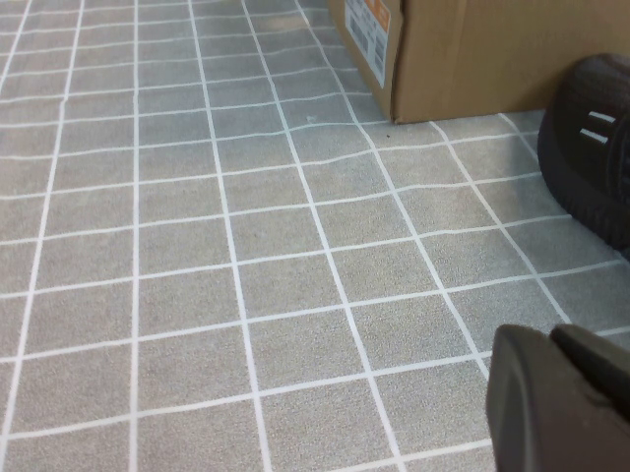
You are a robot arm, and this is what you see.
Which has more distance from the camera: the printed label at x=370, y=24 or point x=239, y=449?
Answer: printed label at x=370, y=24
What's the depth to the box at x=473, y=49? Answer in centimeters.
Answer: 36.8
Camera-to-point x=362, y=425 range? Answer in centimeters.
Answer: 23.4
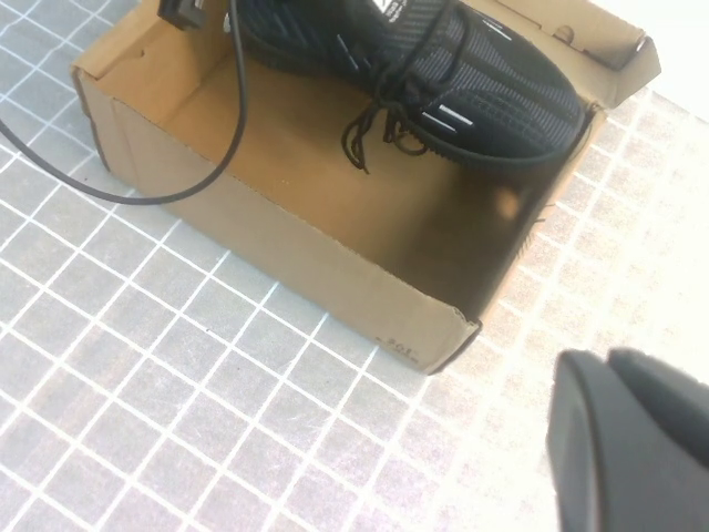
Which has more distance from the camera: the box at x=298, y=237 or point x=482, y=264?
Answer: point x=482, y=264
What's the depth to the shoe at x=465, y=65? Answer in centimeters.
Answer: 48.1
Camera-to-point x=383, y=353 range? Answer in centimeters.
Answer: 53.2
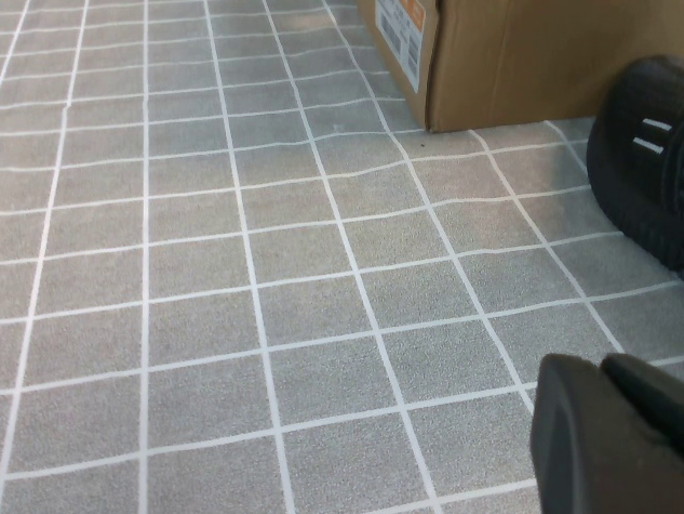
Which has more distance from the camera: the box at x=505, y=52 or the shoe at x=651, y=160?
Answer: box
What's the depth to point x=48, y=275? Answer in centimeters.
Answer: 30.5
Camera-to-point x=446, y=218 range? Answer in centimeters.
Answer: 33.8
